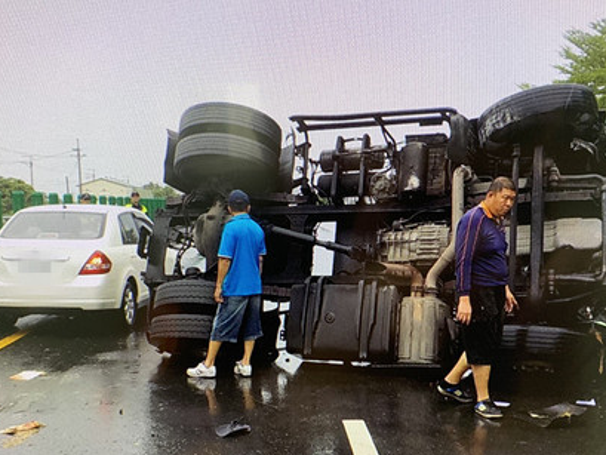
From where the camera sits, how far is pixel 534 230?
18.1 ft

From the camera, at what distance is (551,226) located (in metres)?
5.76

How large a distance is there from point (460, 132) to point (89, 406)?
4.39 metres

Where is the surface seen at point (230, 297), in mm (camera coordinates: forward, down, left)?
(5909, 682, 707)

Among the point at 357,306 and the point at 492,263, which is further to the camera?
the point at 357,306

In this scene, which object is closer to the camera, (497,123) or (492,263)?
(492,263)

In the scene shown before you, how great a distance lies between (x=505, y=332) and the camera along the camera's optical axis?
210 inches

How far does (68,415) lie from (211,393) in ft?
3.89

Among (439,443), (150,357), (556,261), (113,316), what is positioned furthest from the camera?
(113,316)

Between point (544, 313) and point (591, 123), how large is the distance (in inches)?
72.0

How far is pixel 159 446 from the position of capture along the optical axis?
4.15m

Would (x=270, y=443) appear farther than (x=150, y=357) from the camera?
No

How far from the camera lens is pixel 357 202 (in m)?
7.01

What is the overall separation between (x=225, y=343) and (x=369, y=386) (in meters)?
1.57

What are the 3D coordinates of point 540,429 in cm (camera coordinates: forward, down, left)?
(439, 151, -177)

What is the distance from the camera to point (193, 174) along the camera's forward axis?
22.5 ft

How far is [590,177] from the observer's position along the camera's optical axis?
561 centimetres

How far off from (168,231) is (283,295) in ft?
5.32

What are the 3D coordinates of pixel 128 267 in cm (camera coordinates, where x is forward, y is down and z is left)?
(848, 56, 242)

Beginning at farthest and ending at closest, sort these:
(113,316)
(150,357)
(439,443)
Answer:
(113,316) > (150,357) > (439,443)

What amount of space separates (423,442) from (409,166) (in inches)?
131

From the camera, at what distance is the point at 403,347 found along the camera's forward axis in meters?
5.68

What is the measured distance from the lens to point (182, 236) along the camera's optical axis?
7186mm
